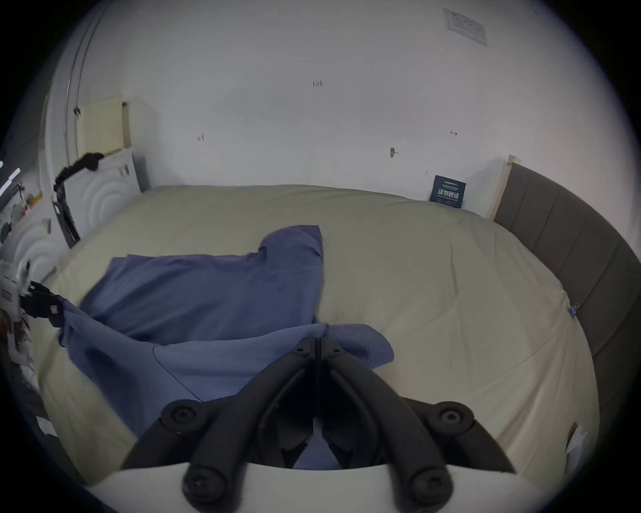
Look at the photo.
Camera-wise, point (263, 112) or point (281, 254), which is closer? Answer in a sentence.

Pretty sure it's point (281, 254).

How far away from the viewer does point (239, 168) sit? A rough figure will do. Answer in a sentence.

It's about 85 cm away.

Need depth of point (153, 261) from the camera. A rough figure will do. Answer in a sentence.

It's 32 cm away.

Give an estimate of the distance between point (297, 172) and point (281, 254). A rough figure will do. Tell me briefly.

Around 65 cm.

